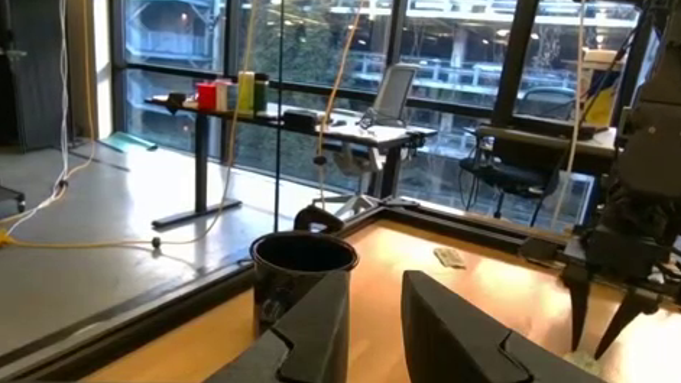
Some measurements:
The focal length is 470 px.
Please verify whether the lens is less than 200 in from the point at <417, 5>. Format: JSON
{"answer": true}

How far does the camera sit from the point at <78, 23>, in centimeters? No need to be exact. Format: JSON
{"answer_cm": 376}

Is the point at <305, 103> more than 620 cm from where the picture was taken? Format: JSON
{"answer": false}

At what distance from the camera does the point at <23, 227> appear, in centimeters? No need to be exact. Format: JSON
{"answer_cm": 252}

